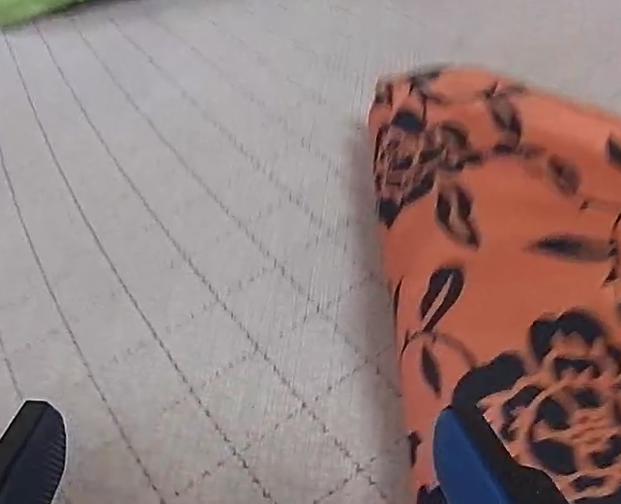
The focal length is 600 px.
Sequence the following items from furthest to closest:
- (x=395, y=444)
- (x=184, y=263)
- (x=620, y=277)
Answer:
(x=184, y=263)
(x=395, y=444)
(x=620, y=277)

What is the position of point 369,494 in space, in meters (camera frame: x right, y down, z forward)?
(0.023, 0.089, 0.205)

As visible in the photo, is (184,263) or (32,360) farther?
(184,263)

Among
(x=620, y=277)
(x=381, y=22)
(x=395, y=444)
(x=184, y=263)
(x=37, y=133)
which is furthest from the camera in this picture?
(x=381, y=22)

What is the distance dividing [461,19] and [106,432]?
1.442ft

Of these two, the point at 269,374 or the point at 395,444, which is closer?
the point at 395,444

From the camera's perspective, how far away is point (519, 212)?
223 mm

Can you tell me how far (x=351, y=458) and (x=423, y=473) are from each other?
0.149ft

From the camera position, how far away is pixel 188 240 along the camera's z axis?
0.997 ft

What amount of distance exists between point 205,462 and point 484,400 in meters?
0.110

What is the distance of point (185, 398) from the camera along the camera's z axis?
23.7 cm

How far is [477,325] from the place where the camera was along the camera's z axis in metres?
0.187

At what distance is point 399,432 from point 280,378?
5.4 centimetres

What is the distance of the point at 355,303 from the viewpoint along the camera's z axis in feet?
0.881

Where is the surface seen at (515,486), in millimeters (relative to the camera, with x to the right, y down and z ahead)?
(33, 37, 85)

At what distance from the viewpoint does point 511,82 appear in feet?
0.957

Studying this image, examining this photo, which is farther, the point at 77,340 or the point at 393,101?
the point at 393,101

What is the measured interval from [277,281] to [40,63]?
0.361m

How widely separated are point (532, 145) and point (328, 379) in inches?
5.62

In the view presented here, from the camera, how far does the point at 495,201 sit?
22.8 centimetres

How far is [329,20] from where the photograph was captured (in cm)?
48.9

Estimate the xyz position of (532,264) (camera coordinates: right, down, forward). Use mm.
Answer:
(80, 4, 202)

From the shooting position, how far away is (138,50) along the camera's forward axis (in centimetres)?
47.8
